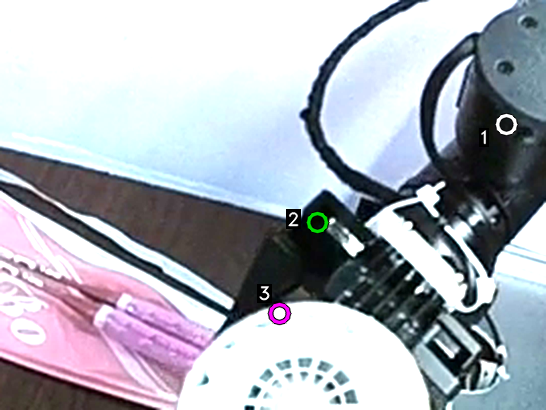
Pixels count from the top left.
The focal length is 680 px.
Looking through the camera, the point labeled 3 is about 7 inches away.
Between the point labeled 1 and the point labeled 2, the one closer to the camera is the point labeled 1.
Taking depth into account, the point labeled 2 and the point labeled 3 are 5 inches apart.
